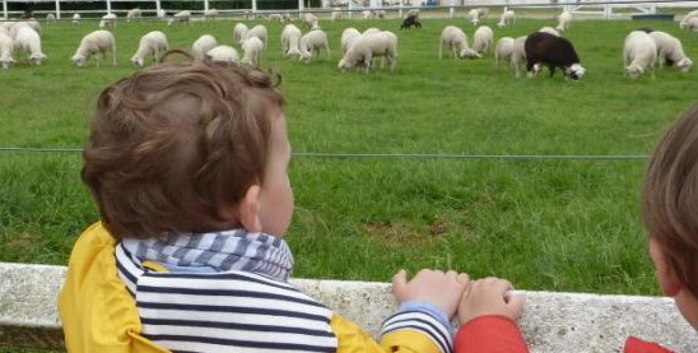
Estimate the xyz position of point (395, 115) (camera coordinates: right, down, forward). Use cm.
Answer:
(56, -74, 1023)

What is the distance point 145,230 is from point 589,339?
1.05m

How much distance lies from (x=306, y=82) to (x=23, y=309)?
12.3 metres

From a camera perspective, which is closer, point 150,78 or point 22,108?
point 150,78

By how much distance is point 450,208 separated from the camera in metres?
5.06

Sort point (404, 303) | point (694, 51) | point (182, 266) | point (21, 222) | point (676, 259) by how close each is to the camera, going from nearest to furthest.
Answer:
point (676, 259), point (182, 266), point (404, 303), point (21, 222), point (694, 51)

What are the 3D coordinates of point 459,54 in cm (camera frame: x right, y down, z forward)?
(246, -273, 1881)

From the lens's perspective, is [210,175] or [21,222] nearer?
[210,175]

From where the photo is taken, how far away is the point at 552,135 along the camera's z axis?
840 centimetres

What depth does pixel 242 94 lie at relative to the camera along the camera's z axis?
159 cm

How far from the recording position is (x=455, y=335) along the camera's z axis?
5.90ft

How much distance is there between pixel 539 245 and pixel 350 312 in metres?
2.24

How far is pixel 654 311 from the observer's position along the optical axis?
2000 mm

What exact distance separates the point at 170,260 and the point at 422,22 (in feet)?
91.4

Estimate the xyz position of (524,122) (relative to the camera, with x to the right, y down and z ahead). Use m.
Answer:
(1.94, -0.59, 9.35)

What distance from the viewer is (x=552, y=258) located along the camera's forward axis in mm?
3936

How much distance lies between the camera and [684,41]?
19.6 metres

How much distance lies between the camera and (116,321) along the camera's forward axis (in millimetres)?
1502

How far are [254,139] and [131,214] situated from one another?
0.88ft

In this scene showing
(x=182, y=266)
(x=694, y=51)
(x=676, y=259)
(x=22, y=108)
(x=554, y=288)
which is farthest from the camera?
(x=694, y=51)

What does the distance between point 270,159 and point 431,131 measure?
700 centimetres

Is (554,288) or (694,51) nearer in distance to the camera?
(554,288)

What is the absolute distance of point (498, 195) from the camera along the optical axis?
529 centimetres
